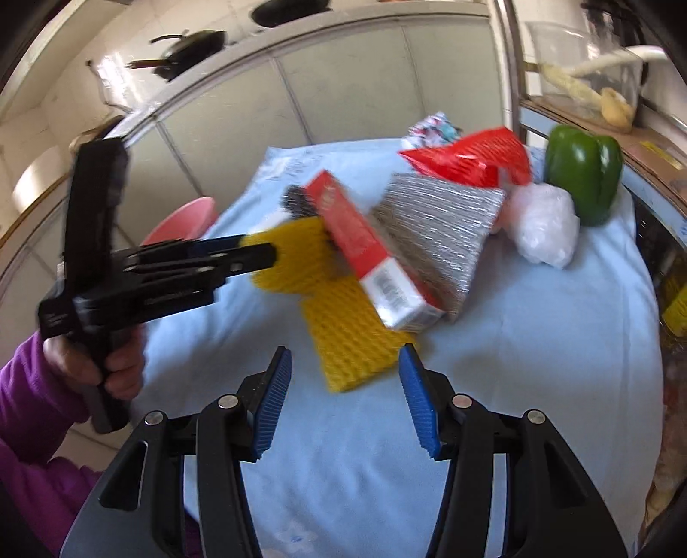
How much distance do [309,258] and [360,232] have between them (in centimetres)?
4.4

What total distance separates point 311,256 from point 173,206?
82.5 centimetres

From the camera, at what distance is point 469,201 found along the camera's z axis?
0.477 ft

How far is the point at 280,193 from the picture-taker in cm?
33.8

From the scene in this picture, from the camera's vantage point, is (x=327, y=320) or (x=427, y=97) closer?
(x=327, y=320)

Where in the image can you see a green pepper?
[584,176]

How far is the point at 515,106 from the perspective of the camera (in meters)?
0.32

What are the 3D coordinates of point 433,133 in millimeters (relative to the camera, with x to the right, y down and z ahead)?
(94, -158, 236)

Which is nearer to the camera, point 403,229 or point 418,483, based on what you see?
point 418,483

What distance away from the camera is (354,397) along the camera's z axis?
0.476ft

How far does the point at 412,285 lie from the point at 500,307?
0.07m

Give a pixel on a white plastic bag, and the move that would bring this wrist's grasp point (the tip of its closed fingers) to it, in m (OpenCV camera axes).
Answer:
(543,223), offset (0.127, -0.074, 0.002)

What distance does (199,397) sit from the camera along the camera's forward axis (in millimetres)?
172

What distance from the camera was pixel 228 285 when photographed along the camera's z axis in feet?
0.82

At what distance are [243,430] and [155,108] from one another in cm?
86.2

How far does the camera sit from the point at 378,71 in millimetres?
598

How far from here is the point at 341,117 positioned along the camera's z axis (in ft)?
2.27

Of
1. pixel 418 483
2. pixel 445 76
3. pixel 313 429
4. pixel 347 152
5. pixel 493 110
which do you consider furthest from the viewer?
pixel 493 110

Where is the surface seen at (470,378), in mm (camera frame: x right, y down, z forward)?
(71, 54, 130)
